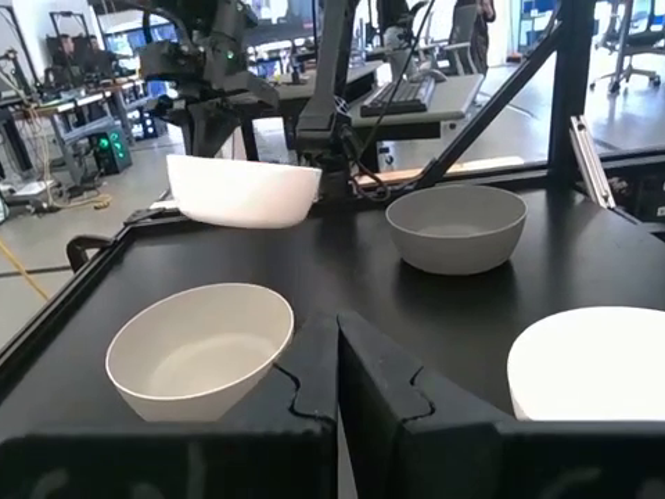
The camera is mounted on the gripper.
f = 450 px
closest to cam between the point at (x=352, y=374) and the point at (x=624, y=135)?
the point at (x=352, y=374)

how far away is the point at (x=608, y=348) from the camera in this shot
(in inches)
approx. 13.6 inches

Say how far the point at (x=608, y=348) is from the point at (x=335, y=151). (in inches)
approx. 19.0 inches

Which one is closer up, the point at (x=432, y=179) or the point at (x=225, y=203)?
the point at (x=225, y=203)

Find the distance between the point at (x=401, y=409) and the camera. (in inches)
approx. 2.4 inches

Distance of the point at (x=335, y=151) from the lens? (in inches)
approx. 28.4 inches

